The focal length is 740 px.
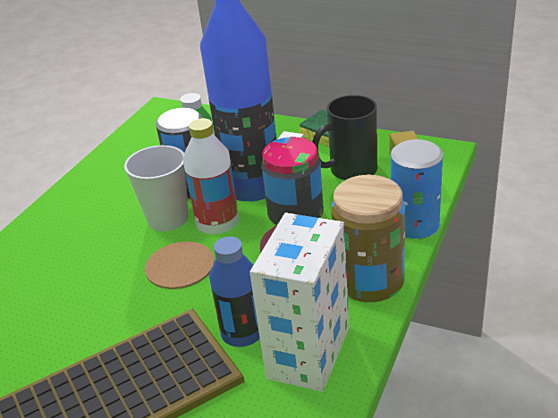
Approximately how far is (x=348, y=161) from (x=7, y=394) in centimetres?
55.1

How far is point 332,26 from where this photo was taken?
1396mm

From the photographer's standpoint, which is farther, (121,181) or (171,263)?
(121,181)

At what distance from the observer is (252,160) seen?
104.5 centimetres

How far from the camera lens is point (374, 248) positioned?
83.6 cm

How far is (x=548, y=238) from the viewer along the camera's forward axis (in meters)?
1.972

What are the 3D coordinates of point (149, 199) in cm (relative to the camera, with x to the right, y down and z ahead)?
(-17.5, -1.3, 100.7)

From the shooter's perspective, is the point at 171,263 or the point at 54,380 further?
the point at 171,263

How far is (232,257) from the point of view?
2.598ft

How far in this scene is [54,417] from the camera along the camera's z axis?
784 mm

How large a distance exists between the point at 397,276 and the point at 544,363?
0.919 m

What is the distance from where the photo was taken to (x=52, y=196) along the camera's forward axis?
1146 millimetres

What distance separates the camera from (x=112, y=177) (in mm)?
1173

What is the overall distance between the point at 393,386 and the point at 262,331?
93.5 cm

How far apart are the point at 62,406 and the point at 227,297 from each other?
0.680 feet

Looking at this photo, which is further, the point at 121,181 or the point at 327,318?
the point at 121,181

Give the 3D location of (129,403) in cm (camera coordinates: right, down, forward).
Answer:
(-15.7, 20.5, 78.5)
